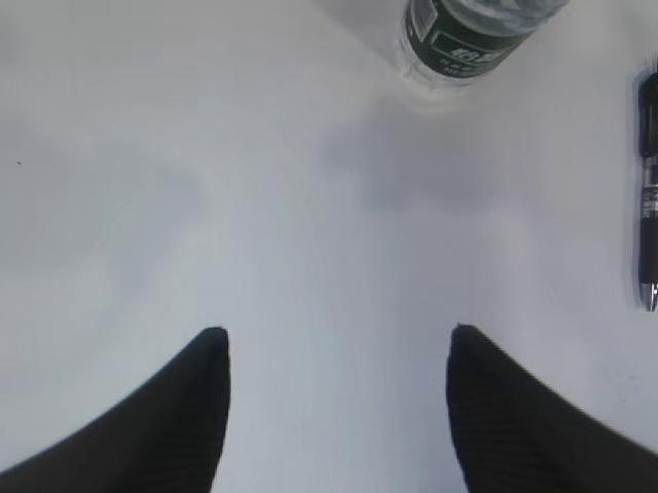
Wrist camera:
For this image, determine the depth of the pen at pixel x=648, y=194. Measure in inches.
About 11.2 in.
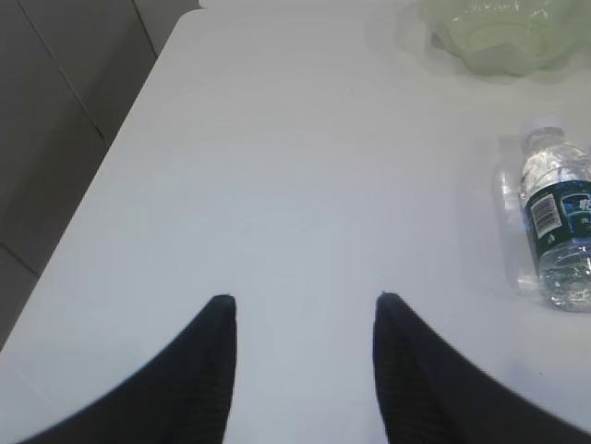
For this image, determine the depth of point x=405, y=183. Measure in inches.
About 17.4 in.
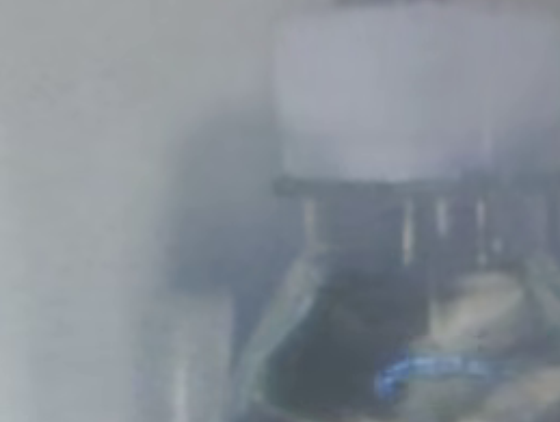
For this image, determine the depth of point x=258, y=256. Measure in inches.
About 5.8 in.
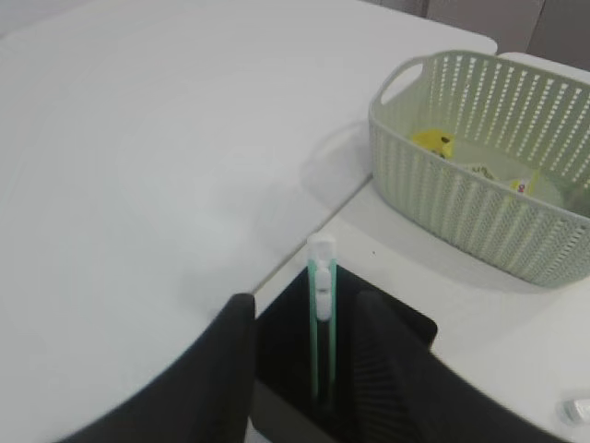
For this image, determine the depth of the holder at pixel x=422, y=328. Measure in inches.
About 9.0 in.
